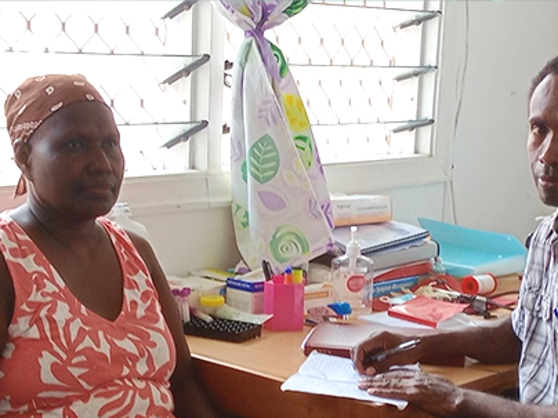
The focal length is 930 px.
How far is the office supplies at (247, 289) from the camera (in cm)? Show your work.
Endpoints: (254, 270), (254, 313)
Physical span ≈ 9.6 cm
Span in pixels = 313 - 270 = 43 px
Distance from the camera = focal length * physical span / span in pixels = 930 * 9.6 / 43 = 207.6 cm
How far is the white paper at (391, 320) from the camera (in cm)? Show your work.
Endpoints: (366, 314), (432, 329)
Physical span ≈ 15.0 cm
Span in pixels = sqrt((432 - 366)^2 + (329 - 314)^2) = 68 px
Distance from the camera = focal length * physical span / span in pixels = 930 * 15.0 / 68 = 205.1 cm
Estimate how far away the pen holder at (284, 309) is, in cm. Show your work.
Endpoints: (283, 282), (283, 331)
Physical span ≈ 10.5 cm
Span in pixels = 331 - 282 = 49 px
Distance from the camera = focal length * physical span / span in pixels = 930 * 10.5 / 49 = 199.3 cm
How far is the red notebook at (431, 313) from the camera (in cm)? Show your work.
Endpoints: (387, 312), (466, 305)
Physical span ≈ 17.8 cm
Span in pixels = sqrt((466 - 387)^2 + (312 - 305)^2) = 79 px
Distance from the camera = focal length * physical span / span in pixels = 930 * 17.8 / 79 = 209.5 cm
